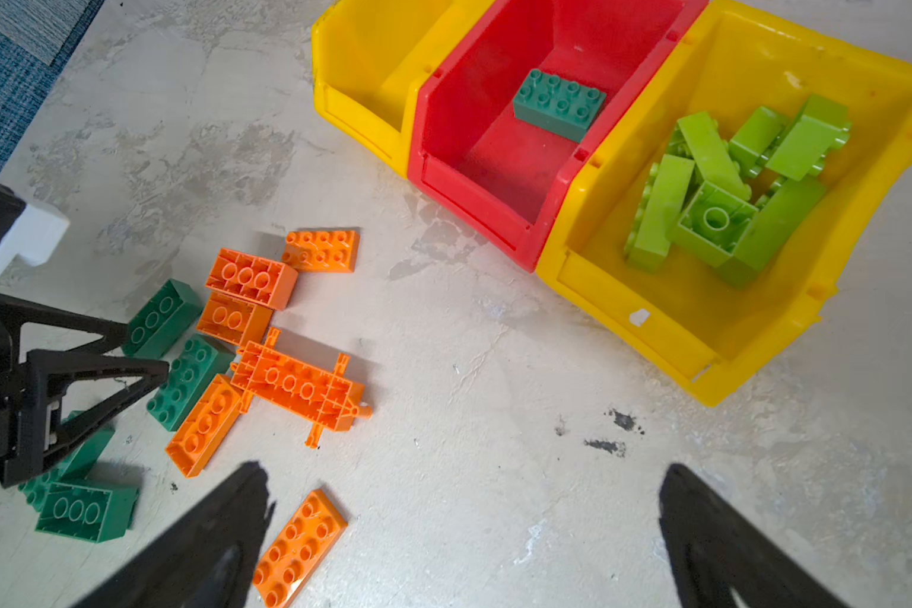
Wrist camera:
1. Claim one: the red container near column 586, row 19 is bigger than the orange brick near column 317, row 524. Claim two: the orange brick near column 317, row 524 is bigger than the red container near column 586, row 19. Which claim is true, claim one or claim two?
claim one
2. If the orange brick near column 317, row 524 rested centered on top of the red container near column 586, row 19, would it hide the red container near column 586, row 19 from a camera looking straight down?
no
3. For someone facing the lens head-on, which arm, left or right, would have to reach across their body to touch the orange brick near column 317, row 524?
left
